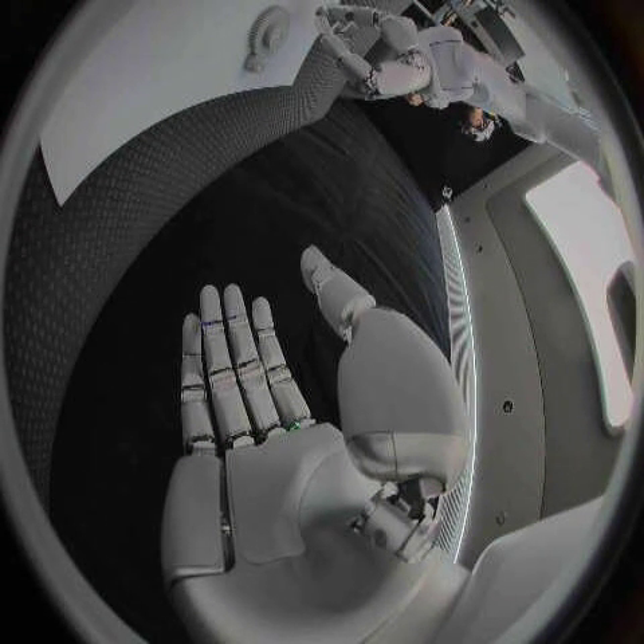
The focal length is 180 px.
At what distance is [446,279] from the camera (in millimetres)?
1936

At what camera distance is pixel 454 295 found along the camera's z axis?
175.0 centimetres

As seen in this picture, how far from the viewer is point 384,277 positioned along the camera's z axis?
1076mm

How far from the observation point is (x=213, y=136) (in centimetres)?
17.7

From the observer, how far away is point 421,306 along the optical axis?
1.331m

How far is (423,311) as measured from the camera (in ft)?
4.350
